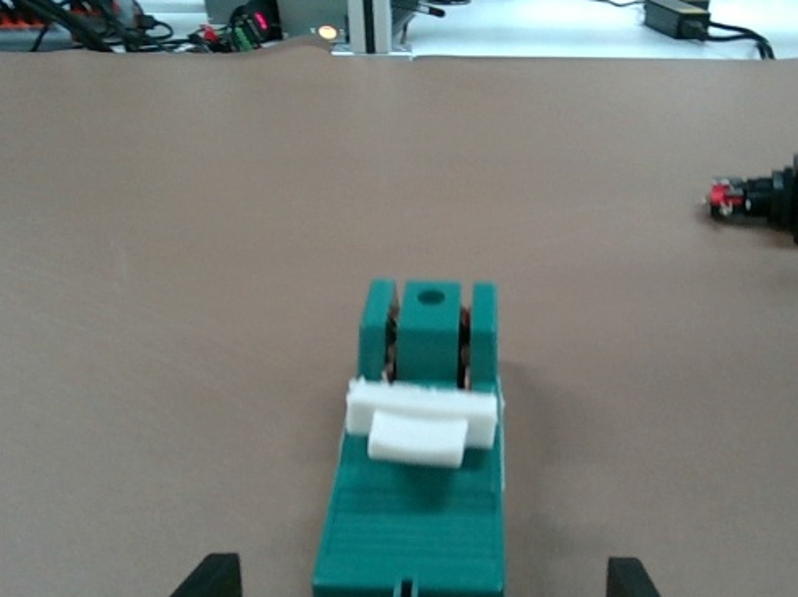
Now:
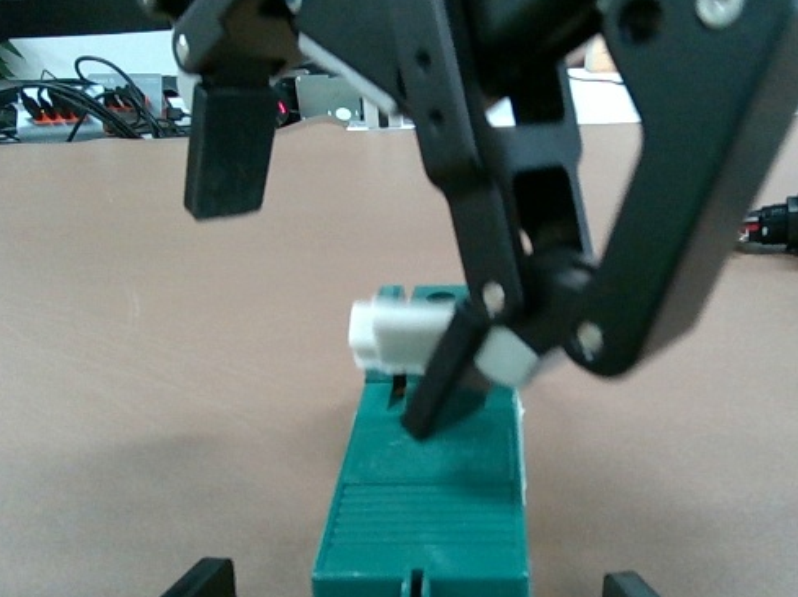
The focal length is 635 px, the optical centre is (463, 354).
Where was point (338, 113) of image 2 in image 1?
[322, 31]
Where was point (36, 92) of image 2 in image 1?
out of view
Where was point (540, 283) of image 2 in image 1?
moved
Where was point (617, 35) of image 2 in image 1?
moved
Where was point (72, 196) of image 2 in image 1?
[44, 124]
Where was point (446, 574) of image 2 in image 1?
[432, 585]
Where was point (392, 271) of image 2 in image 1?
[381, 233]
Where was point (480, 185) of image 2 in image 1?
moved
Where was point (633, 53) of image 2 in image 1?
moved
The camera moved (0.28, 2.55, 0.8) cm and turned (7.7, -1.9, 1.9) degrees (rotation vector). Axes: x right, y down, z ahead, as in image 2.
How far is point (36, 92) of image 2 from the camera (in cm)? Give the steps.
Match in image 1: out of view, so can't triangulate
Depth: about 70.9 cm
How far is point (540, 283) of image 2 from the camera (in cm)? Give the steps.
Match in image 1: it moved, so can't triangulate
Depth: about 11.9 cm
